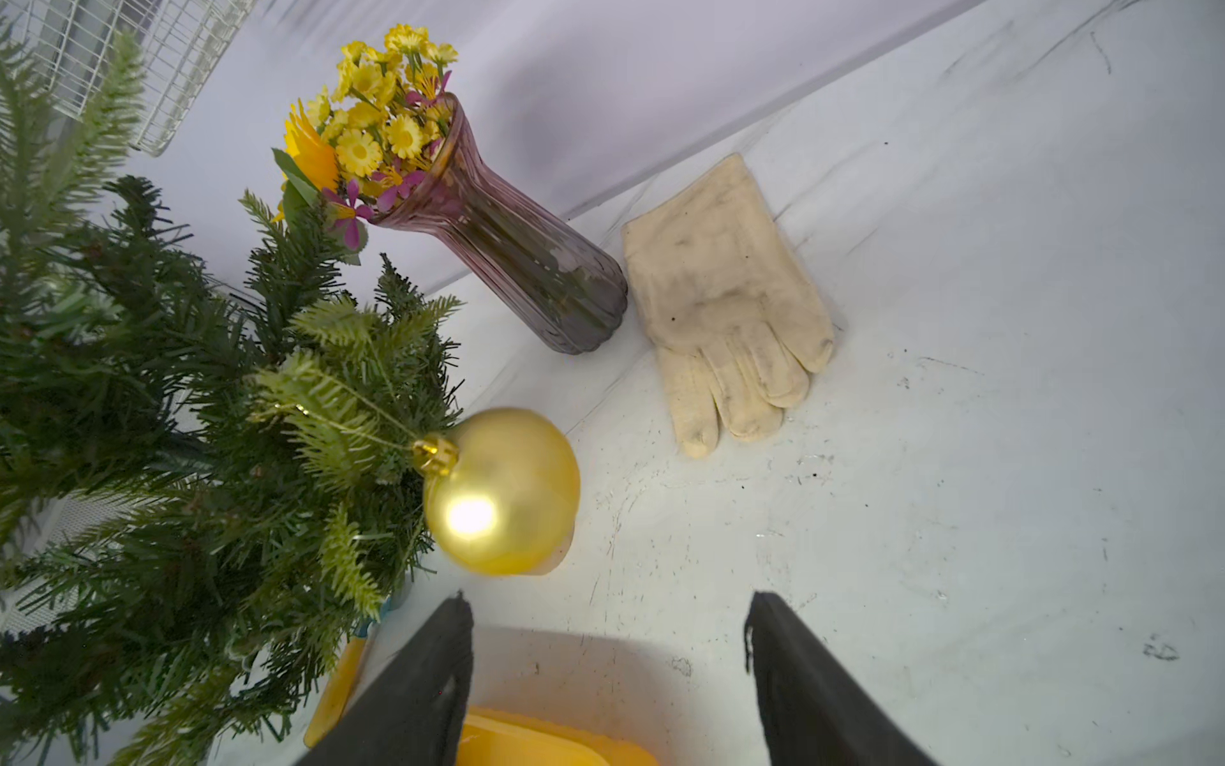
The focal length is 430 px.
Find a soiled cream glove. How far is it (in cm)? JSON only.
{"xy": [729, 301], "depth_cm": 35.1}
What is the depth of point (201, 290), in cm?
18.8
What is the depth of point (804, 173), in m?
0.36
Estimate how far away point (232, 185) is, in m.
0.55
